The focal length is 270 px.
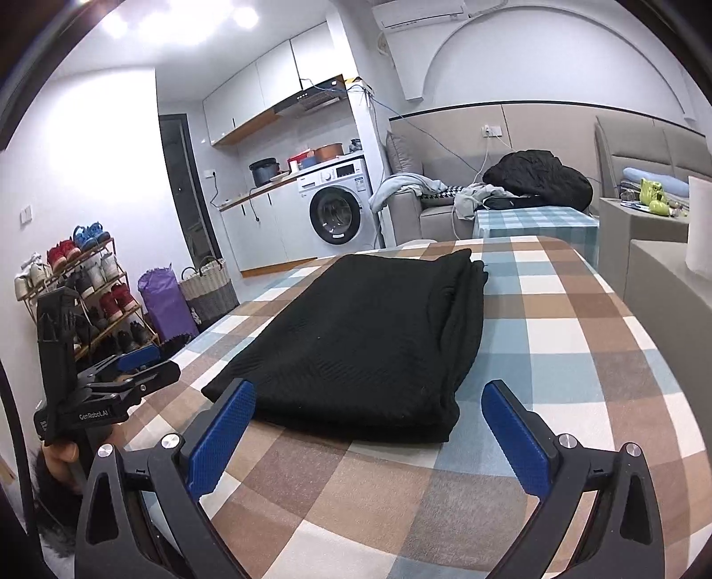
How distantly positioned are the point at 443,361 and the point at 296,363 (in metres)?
0.135

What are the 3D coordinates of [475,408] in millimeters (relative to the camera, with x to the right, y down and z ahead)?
(76, 73, 179)

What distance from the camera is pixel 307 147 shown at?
2476mm

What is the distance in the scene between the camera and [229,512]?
128 millimetres

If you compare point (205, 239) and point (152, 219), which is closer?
point (152, 219)

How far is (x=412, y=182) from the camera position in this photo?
173.9 cm

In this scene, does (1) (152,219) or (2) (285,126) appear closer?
(1) (152,219)

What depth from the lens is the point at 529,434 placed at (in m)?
0.070

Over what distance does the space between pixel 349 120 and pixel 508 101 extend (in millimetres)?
1520

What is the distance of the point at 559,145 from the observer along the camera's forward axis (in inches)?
66.78

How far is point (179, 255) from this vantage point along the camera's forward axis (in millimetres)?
1533

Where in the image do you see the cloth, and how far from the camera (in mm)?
[365,339], 256 mm

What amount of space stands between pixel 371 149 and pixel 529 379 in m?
2.085

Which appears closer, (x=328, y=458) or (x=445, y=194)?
(x=328, y=458)

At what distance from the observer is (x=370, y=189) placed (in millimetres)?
1997

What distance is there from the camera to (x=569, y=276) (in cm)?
30.5

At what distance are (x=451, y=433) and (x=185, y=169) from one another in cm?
307.3

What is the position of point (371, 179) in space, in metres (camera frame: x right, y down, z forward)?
(0.011, -0.988, 1.960)
